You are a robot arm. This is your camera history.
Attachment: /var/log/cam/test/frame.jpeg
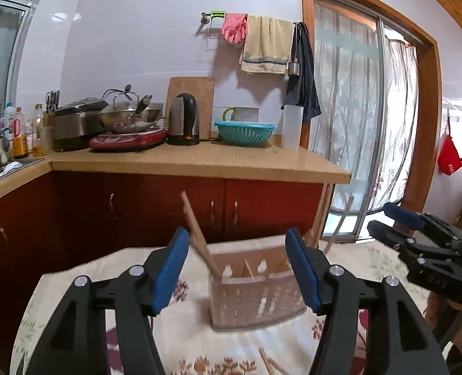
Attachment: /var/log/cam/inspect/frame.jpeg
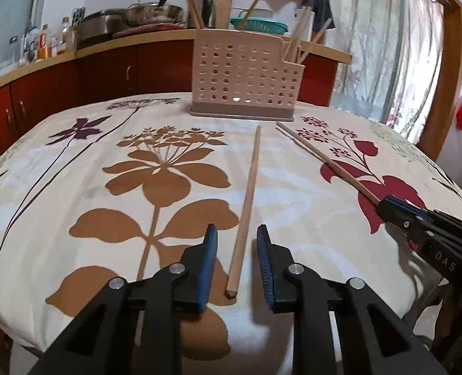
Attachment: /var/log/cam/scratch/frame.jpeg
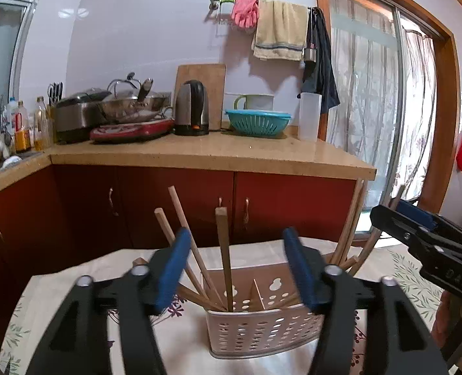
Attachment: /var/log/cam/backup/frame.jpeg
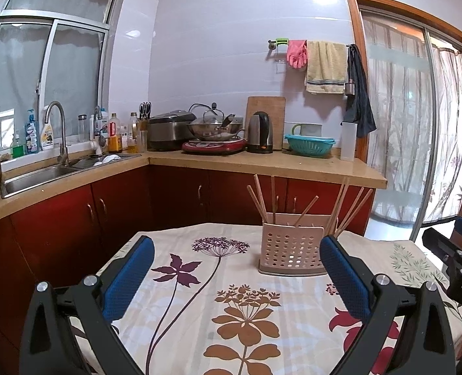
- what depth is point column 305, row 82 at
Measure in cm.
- Around 105.9 centimetres.
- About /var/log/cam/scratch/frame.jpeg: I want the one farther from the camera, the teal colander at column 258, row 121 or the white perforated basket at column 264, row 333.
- The teal colander is farther.
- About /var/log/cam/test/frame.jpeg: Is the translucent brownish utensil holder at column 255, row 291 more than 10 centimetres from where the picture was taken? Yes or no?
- Yes
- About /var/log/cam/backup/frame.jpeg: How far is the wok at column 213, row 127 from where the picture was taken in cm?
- It's about 101.8 centimetres away.
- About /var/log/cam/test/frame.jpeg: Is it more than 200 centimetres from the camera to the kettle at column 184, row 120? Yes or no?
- No
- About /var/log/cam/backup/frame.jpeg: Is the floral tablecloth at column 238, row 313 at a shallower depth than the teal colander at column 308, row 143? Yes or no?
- Yes
